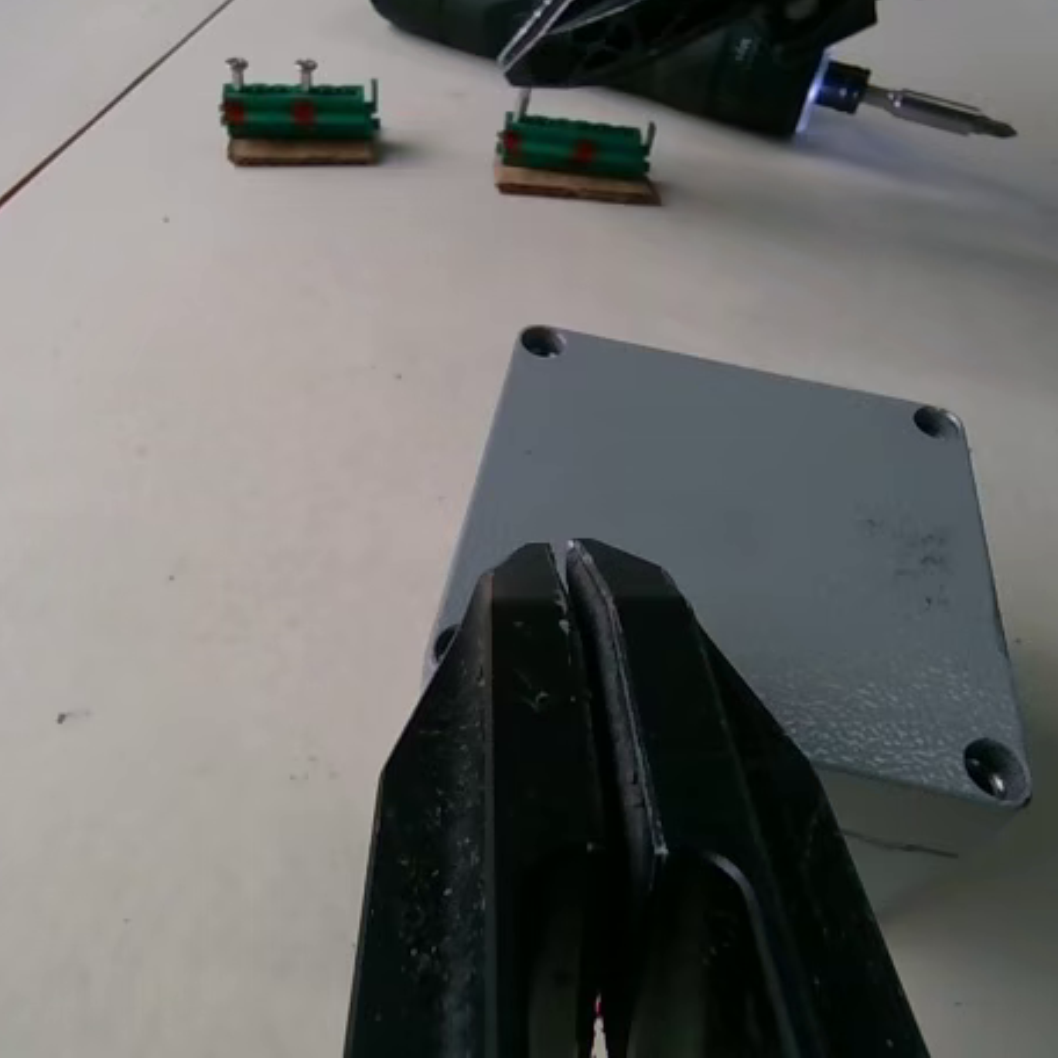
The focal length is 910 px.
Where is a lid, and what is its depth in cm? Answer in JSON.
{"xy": [755, 560], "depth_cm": 12.9}
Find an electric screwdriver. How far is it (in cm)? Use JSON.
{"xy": [743, 89], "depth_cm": 30.2}
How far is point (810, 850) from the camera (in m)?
0.061
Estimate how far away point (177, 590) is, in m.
0.182
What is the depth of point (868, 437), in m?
0.147
